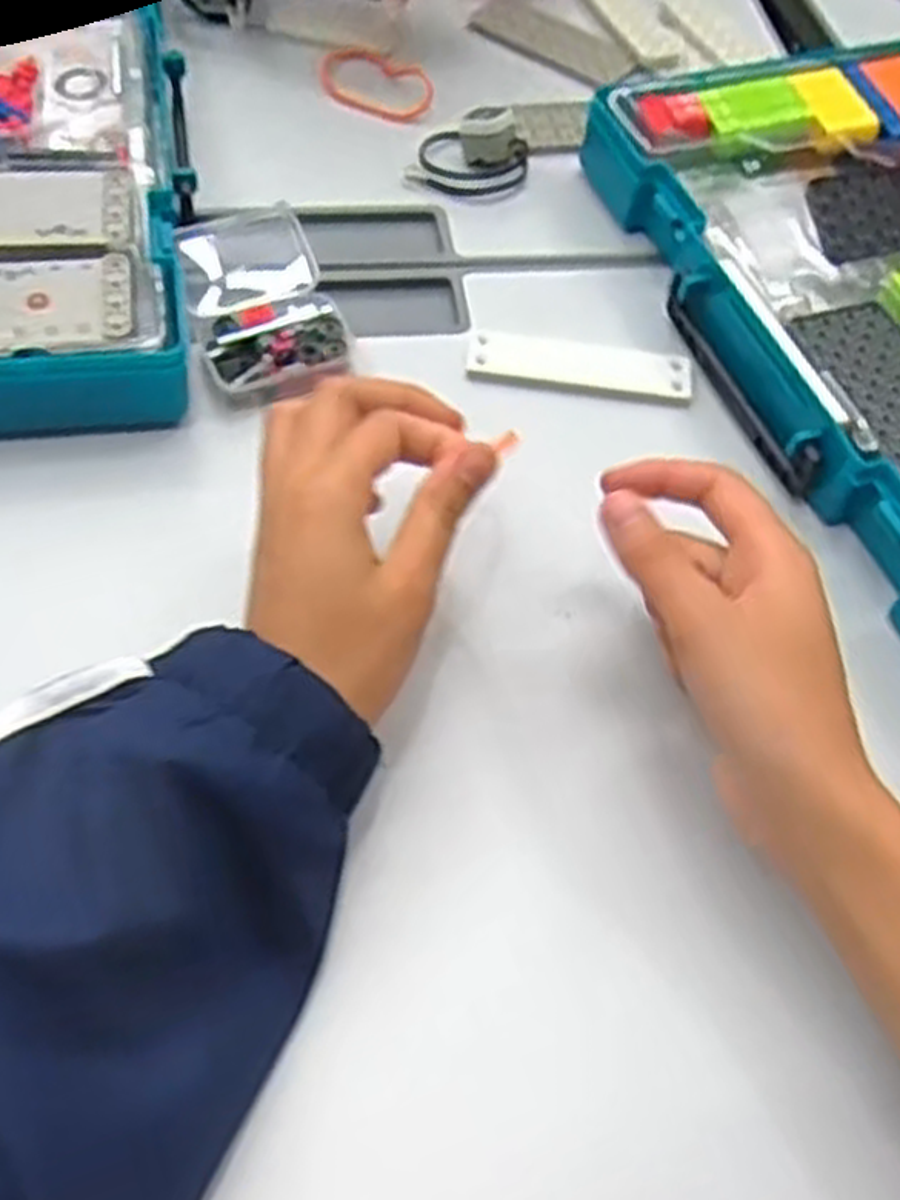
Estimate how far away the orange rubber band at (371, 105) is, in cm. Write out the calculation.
Endpoints: (319, 63), (432, 103)
True size ≈ 6.7 cm
Size in pixels = √((432 - 319)² + (103 - 63)²) = 120 px
Focal length ≈ 1160 px
Distance = focal length · true size / size in pixels = 1160 · 6.7 / 120 = 64.8 cm
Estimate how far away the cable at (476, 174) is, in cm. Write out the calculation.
Endpoints: (417, 157), (528, 173)
True size ≈ 5.8 cm
Size in pixels = √((528 - 417)² + (173 - 157)²) = 112 px
Distance = focal length · true size / size in pixels = 1160 · 5.8 / 112 = 60.1 cm
